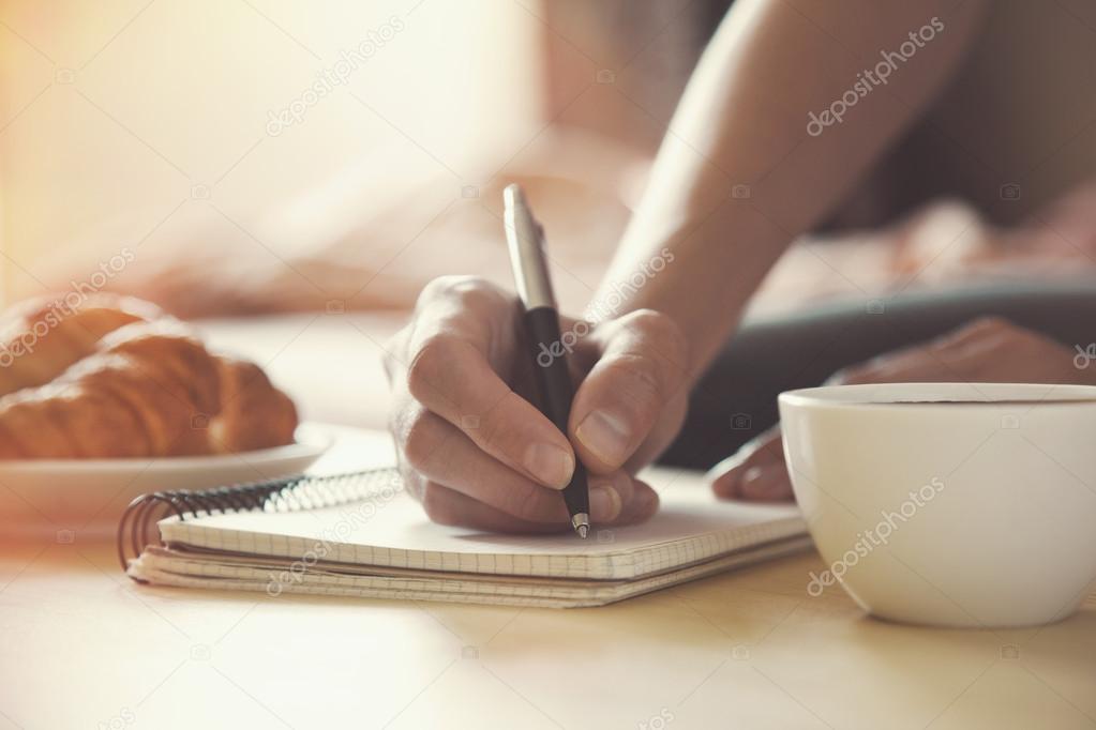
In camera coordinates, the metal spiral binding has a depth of 59.8 centimetres.
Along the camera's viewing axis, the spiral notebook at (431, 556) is 52.3 centimetres out.
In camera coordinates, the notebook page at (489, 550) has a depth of 52.6 centimetres.
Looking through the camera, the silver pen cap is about 61.1 centimetres away.
